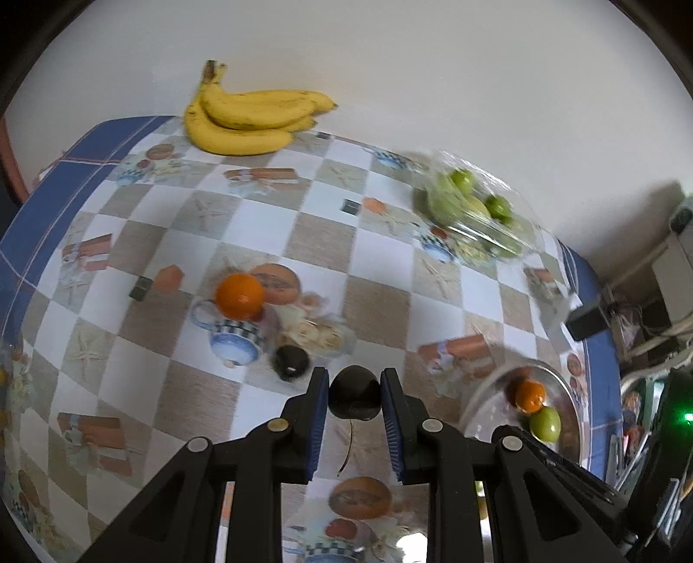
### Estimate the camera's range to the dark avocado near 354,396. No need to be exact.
11 centimeters.

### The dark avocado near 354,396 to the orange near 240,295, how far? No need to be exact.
12 centimeters.

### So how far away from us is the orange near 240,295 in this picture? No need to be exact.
19 centimeters.

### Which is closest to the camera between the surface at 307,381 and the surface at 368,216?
The surface at 307,381.

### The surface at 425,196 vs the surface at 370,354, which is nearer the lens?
The surface at 370,354.

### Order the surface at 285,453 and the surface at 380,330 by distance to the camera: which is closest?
The surface at 285,453.

